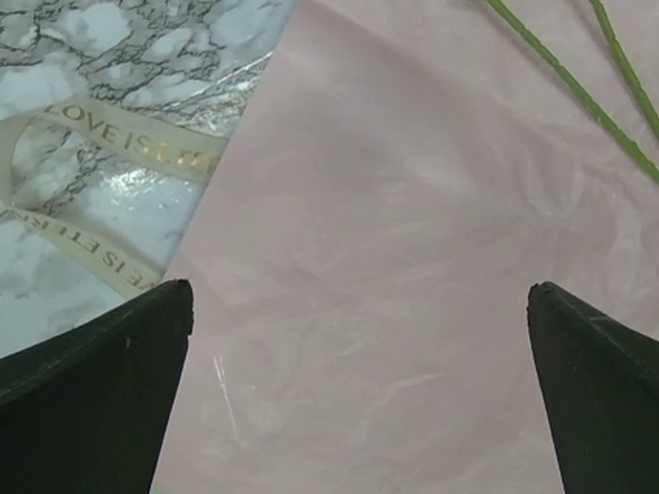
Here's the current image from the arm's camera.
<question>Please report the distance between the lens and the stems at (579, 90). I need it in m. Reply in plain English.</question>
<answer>0.305 meters, roughly.</answer>
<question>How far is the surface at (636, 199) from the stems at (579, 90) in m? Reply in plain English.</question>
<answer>About 0.071 meters.</answer>
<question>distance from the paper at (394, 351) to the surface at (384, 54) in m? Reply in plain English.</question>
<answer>Just about 0.158 meters.</answer>
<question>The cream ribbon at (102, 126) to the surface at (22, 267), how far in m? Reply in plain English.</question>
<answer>Around 0.085 meters.</answer>
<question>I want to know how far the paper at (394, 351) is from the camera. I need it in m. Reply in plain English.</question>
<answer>Somewhere near 0.332 meters.</answer>
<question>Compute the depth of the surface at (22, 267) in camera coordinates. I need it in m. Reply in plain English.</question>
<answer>0.321 meters.</answer>
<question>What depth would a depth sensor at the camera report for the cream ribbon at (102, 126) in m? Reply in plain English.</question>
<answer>0.301 meters or so.</answer>
